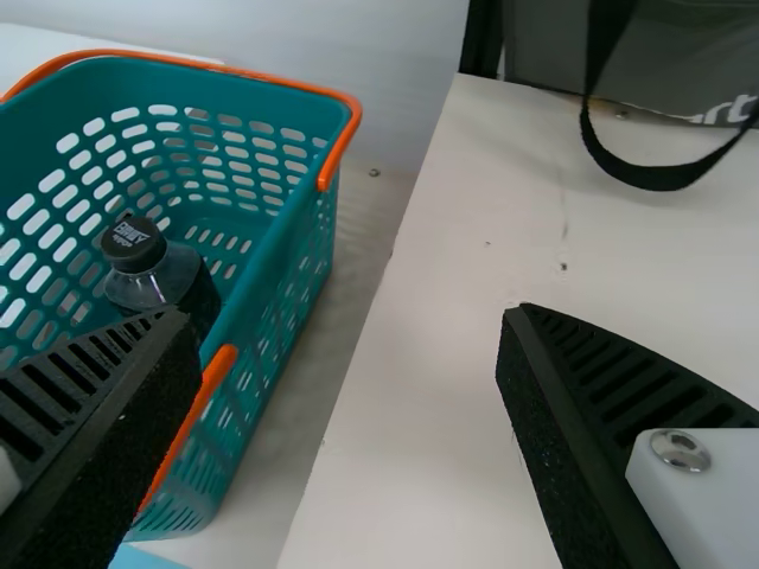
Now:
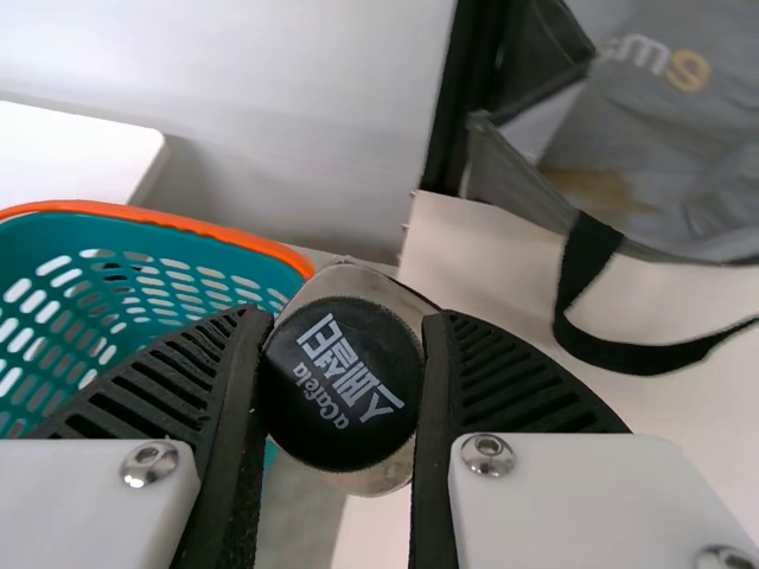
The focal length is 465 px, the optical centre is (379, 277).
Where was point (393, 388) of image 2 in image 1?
moved
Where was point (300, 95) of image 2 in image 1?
[348, 20]
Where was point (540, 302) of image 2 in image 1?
[568, 157]
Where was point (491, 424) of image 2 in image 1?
on the gripper
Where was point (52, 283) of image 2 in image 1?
[123, 134]
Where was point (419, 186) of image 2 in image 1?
[457, 71]
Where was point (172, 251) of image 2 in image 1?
[229, 105]
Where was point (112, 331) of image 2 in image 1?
[168, 203]
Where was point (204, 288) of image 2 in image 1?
[254, 149]
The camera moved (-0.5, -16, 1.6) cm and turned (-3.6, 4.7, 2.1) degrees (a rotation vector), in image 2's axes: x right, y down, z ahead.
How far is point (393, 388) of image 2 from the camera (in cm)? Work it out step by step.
Same point in image 1: it moved, so can't triangulate
Depth ≈ 10.2 cm
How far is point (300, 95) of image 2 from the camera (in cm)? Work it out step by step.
Same point in image 1: (348, 20)
Lens distortion: small
Corrected for the turn = (348, 20) rotated by (3.6, -4.7, -2.1) degrees = (297, -20)
Shift in y = -20 - 95 = -115 px
Pixels from centre = -20 - 277 = -297 px
Depth = (focal length · move down - pixels from centre · move ahead) / shift = (465 · (-16) - (-297) · 1.6) / (-115) = (-7440 - (-475.2)) / (-115) = -6964.8 / (-115) = 60.6 cm
